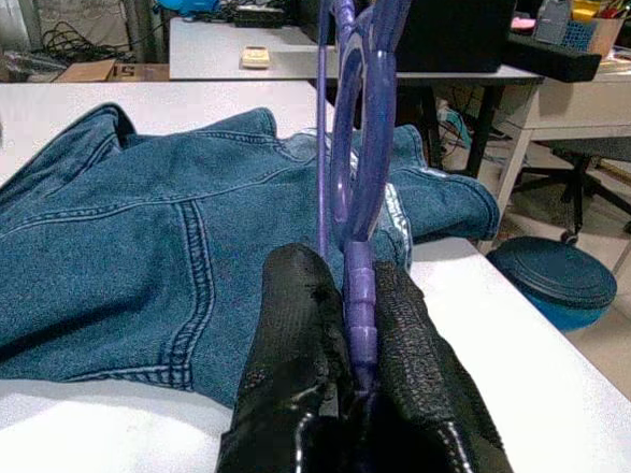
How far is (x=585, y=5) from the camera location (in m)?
0.841

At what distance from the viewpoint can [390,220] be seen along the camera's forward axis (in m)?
0.275

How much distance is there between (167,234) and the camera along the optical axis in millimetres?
233

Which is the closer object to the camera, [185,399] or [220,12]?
[185,399]

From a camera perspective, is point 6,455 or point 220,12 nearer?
point 6,455

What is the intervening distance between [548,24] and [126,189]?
91.8cm

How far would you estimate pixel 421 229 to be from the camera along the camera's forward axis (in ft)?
0.934

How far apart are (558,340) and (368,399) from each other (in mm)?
212

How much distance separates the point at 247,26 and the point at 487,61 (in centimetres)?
61.9

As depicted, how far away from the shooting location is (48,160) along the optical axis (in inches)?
11.61

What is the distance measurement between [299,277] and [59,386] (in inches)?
6.38

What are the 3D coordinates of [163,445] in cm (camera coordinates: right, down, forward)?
(-5.7, 7.9, 16.2)

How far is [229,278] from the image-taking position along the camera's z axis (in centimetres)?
22.3

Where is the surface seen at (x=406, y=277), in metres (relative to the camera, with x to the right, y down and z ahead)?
(0.017, 0.008, 0.082)

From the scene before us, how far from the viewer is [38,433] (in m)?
0.163

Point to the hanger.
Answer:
[352,125]

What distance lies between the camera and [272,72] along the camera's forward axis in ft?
2.365

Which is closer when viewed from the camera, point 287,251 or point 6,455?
point 287,251
